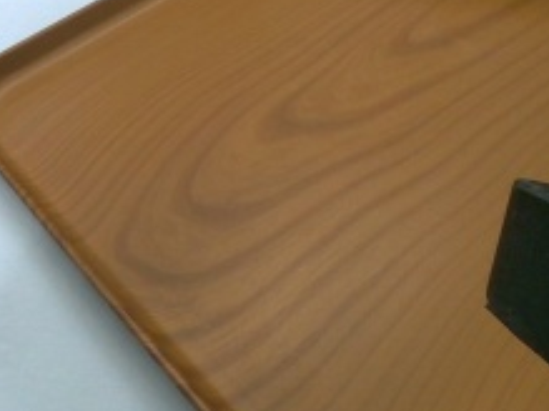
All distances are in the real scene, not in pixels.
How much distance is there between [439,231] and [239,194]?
0.227 feet

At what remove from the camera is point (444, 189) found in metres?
0.203

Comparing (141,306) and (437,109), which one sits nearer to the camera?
(141,306)

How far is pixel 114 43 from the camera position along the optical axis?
0.832 ft

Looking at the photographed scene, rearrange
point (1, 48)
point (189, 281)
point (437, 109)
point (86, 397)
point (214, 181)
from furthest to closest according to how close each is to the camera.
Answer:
point (1, 48)
point (437, 109)
point (214, 181)
point (189, 281)
point (86, 397)

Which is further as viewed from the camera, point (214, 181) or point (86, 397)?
point (214, 181)

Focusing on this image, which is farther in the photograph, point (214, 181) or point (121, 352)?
point (214, 181)

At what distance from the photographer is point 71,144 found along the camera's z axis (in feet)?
0.704

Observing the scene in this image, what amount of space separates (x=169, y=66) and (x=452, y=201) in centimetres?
13.2

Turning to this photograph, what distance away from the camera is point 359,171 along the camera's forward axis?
0.680ft

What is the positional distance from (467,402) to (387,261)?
0.047 metres

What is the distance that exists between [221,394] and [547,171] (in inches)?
5.48

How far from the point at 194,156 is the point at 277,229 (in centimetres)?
4.6

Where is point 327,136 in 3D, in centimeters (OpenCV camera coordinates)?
(1.9, -2.7, 21.7)

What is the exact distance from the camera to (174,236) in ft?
0.618

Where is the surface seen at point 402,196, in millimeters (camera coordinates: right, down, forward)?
(44, -3, 201)

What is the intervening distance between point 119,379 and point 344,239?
0.087 meters

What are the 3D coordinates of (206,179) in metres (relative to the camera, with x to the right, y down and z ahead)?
(-0.026, -0.010, 0.204)

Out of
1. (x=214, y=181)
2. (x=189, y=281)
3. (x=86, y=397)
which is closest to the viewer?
(x=86, y=397)

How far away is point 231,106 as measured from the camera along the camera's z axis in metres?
0.228

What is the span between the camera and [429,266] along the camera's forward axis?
0.184 metres

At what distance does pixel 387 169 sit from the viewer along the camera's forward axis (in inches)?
8.18

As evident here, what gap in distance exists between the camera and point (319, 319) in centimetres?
17.2
